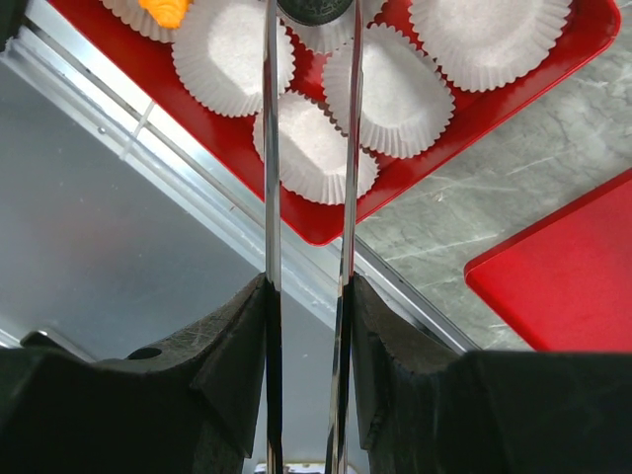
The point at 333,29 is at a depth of 231 mm.
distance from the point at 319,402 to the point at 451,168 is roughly 340 mm
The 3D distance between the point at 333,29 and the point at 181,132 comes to 148 mm.
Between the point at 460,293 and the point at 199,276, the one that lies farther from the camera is the point at 199,276.
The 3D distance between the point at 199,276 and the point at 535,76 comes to 330 mm.
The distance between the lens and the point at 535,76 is 203 mm.
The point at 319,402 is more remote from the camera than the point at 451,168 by 202 mm.
